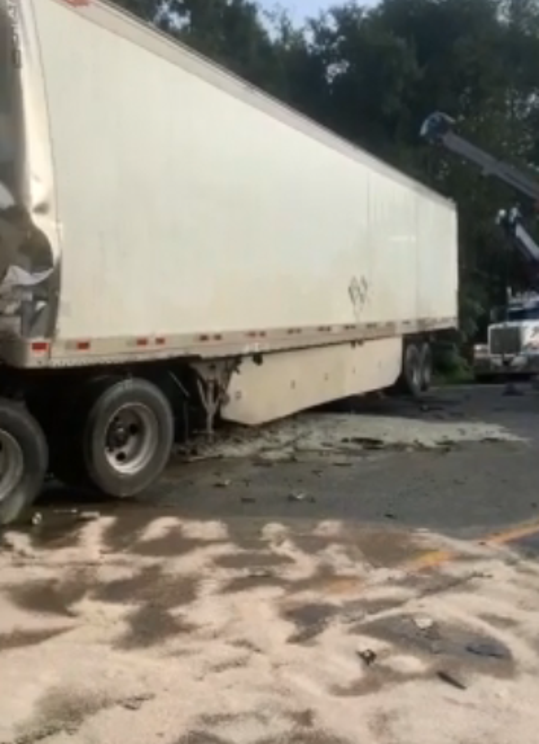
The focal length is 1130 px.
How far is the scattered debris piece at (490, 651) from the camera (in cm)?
539.5
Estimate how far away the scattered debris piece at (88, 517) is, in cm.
859.4
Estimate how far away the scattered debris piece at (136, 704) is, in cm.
459.4
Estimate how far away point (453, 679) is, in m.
4.973
